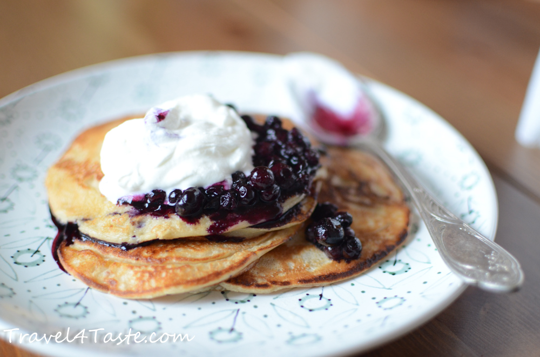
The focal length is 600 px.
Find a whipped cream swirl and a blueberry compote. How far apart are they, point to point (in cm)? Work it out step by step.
Whipped cream swirl: at (176, 149), depth: about 25.9 cm
Blueberry compote: at (244, 191), depth: about 25.2 cm
Offset across the image: about 3.5 cm
Depth offset = 25.9 - 25.2 = 0.7 cm
Distance = sqrt(offset across the image^2 + depth offset^2) = sqrt(3.5^2 + 0.7^2) = 3.6 cm
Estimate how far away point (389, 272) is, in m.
0.260
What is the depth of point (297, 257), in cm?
26.5
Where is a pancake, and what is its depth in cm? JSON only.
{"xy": [123, 219], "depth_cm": 25.7}
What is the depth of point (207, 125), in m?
0.271
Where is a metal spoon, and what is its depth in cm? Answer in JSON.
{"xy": [449, 227], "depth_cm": 25.6}
